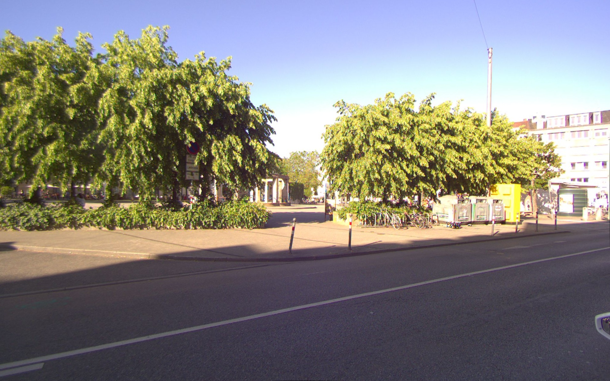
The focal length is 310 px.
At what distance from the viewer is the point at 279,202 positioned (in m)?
35.2

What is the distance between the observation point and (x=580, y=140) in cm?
6454

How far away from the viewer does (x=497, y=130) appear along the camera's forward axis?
2029 cm

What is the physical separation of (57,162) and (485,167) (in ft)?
69.0

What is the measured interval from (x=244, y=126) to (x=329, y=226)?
251 inches

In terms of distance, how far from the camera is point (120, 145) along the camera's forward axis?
466 inches

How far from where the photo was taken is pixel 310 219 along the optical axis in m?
18.1

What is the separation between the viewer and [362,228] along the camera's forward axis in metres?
14.4

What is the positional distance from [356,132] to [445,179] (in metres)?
7.97

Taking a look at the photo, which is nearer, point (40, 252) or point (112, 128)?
point (40, 252)

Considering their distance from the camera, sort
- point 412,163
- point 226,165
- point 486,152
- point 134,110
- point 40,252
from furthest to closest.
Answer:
point 486,152
point 412,163
point 226,165
point 134,110
point 40,252

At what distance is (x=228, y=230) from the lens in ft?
40.5

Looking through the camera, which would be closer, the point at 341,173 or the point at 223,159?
the point at 223,159

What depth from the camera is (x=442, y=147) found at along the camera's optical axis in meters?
17.6

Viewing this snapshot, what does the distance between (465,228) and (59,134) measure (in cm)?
1747

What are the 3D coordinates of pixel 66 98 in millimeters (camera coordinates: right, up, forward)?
(-9055, 3389, 11748)

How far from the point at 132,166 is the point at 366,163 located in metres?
10.2

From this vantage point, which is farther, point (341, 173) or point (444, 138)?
point (444, 138)

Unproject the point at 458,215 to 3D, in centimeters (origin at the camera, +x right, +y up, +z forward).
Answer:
(825, -119, 1707)

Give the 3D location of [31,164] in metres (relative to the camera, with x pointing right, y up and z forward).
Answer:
(-10.43, 1.02, 11.82)

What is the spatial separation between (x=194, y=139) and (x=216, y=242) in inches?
221

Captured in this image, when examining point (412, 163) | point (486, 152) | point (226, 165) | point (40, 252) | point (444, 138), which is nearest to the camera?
point (40, 252)

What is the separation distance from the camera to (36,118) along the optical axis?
11.2m
